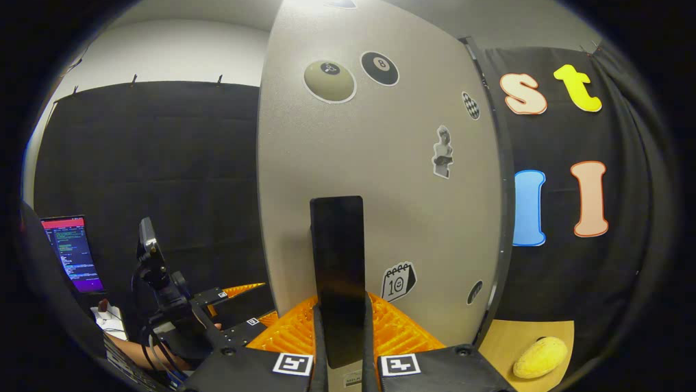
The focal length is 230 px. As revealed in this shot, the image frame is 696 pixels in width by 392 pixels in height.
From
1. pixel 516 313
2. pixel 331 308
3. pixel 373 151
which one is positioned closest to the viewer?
pixel 331 308

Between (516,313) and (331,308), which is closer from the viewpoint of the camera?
(331,308)

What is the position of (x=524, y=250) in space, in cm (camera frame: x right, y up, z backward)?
(63.5, -21.4, -58.3)

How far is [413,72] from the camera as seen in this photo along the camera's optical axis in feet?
0.65

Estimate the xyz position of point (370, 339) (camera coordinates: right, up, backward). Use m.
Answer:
(0.011, -0.077, -0.083)

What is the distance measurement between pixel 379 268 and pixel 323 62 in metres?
0.19

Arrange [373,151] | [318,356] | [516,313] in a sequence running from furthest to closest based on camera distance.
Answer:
[516,313]
[373,151]
[318,356]

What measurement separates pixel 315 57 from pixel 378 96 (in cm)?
6.5

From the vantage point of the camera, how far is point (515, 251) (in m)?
0.61

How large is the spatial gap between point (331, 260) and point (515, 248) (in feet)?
2.66

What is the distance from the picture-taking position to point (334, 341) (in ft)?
0.37

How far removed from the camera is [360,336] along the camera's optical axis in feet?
0.39

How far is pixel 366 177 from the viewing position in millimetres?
160

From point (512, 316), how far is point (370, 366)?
93.6cm

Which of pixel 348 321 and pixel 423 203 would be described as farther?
pixel 423 203

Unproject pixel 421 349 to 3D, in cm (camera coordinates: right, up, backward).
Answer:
(3.4, -7.9, -7.4)

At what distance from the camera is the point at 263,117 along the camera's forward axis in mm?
117

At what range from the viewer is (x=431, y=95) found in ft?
0.69

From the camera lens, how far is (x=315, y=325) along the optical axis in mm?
95

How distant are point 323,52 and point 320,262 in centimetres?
17.4

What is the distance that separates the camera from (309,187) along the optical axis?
0.450 ft

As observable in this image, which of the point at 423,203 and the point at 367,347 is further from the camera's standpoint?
the point at 423,203

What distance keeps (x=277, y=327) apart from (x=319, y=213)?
74 millimetres
